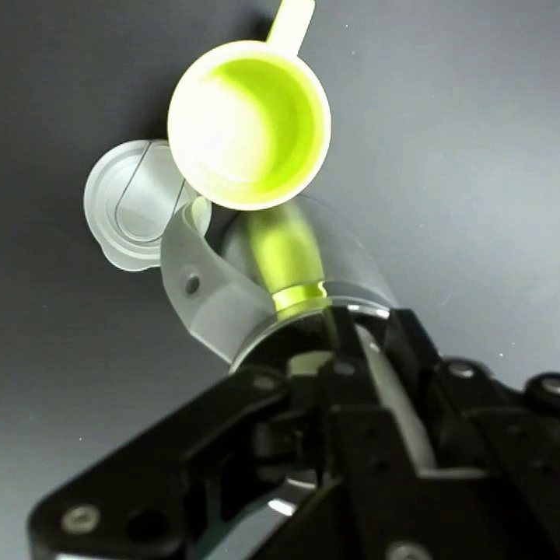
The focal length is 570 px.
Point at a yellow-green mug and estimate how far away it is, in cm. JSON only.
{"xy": [250, 113], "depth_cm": 37.4}
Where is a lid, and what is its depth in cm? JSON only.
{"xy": [136, 193], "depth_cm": 38.7}
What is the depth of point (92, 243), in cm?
40.6
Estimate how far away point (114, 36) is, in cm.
36.6
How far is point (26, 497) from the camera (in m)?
0.465
